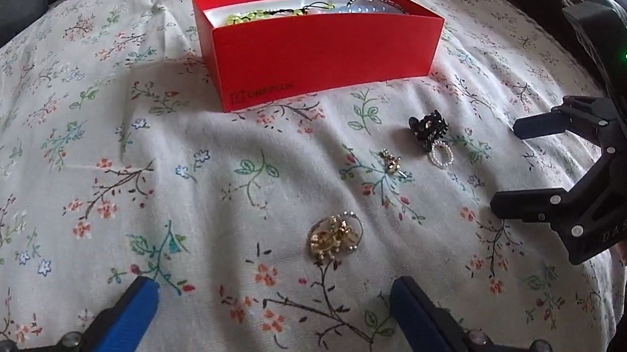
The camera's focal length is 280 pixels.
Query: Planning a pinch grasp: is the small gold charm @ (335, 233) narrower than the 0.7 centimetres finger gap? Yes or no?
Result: no
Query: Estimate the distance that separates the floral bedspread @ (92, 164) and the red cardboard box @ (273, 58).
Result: 12.4 centimetres
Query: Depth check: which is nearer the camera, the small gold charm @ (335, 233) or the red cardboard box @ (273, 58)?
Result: the small gold charm
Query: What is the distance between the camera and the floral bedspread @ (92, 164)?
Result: 14.1 centimetres
